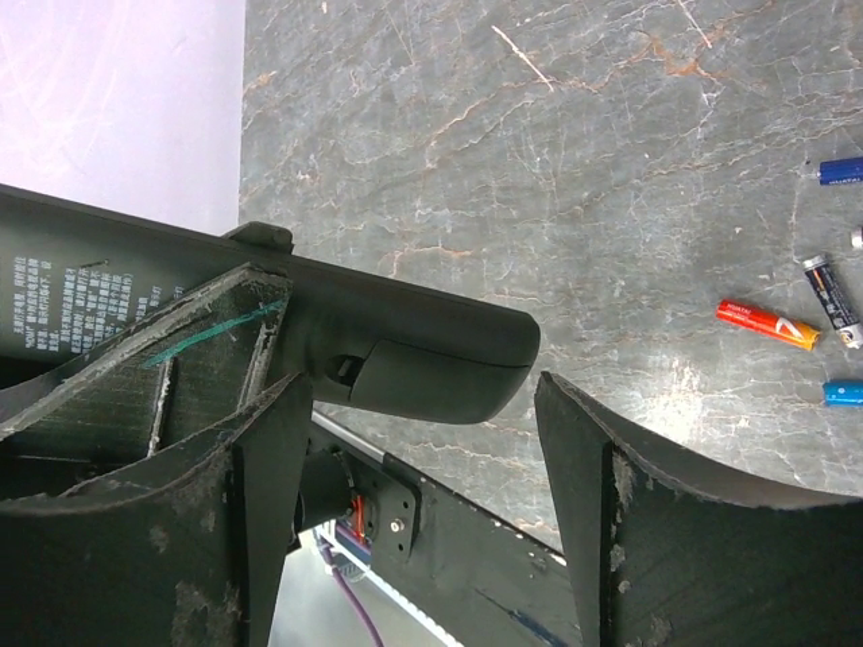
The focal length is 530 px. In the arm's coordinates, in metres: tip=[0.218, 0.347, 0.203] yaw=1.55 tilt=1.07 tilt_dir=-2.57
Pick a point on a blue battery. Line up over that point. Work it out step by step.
Blue battery: pixel (840, 171)
Going straight down, the gripper lands at: (478, 377)
Gap right in the image: about 0.072 m
Gap up in the image: about 0.078 m
Image right, in the arm's axes = (cos(yaw), sin(yaw)) = (cos(1.55), sin(1.55)) = (0.021, 1.000)
Image up, in the arm's axes = (-sin(yaw), cos(yaw)) = (-1.000, 0.021)
Move = gap right * image right + gap up * image up = 0.072 * (0.021, 1.000) + 0.078 * (-1.000, 0.021) = (-0.076, 0.074) m
Target = tip + move = (0.218, 0.347) + (-0.076, 0.074) = (0.142, 0.421) m
Distance to move = sqrt((-0.076)^2 + 0.074^2) = 0.106 m
Lined up to begin with (within 0.02 m)? 0.106 >= 0.02, so no
